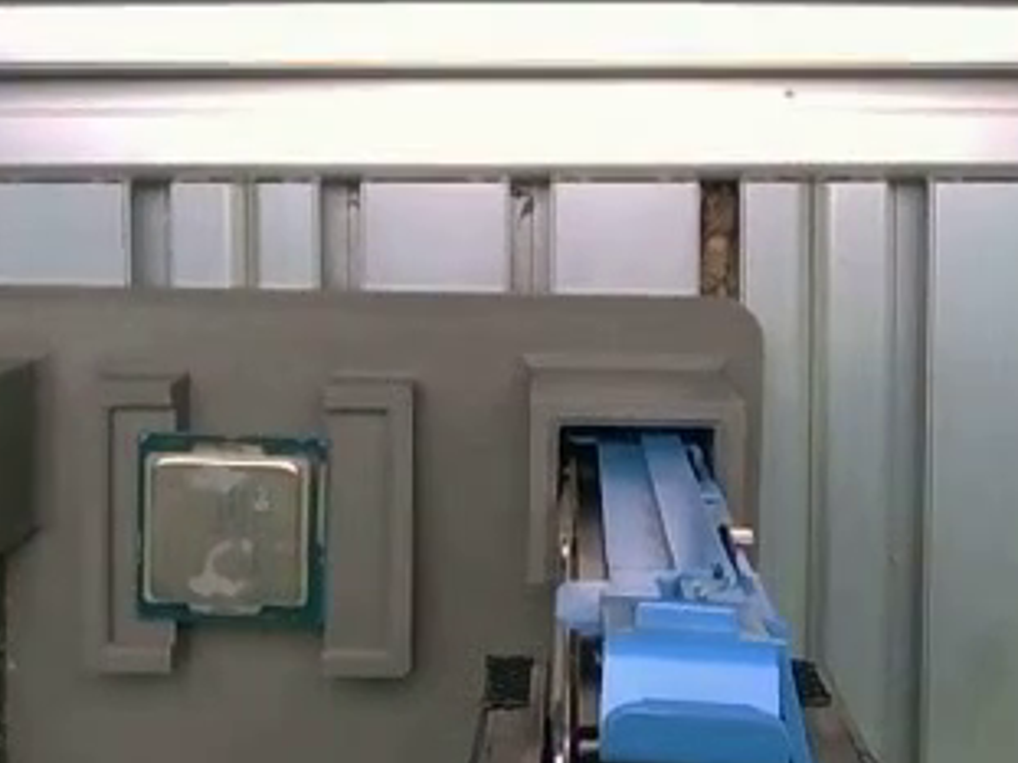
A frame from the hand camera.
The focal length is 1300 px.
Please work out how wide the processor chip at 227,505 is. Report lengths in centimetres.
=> 3.5cm
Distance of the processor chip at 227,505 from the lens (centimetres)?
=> 25.2cm
